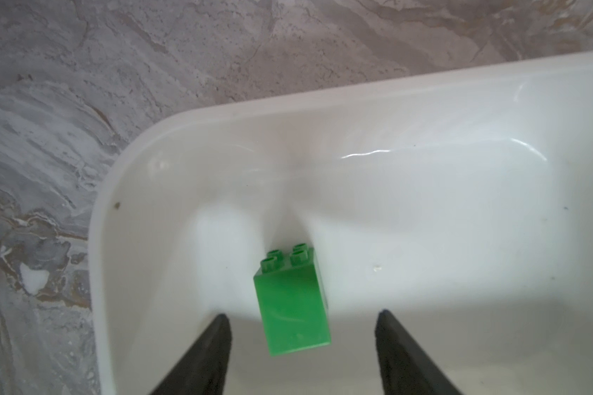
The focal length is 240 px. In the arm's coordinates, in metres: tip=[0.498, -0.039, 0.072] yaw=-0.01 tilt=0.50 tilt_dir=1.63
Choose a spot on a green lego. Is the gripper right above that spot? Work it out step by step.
Green lego: at (286, 279)
Where the gripper would land: (301, 302)
Offset right in the picture: about -0.007 m
Offset up in the picture: about 0.010 m
Picture right, in the arm's axes = (cos(yaw), sin(yaw)) = (cos(-0.01), sin(-0.01)) = (1.000, -0.010)
Picture up, in the arm's axes = (-sin(yaw), cos(yaw)) = (0.010, 1.000)
Move = offset right * picture right + offset up * picture up = -0.007 * (1.000, -0.010) + 0.010 * (0.010, 1.000) = (-0.007, 0.010) m
Target = tip + move = (0.498, -0.039) + (-0.007, 0.010) = (0.491, -0.029) m
Length of the move = sqrt((-0.007)^2 + 0.010^2) = 0.012 m
Lined up (within 0.02 m)? 0.012 < 0.02, so yes
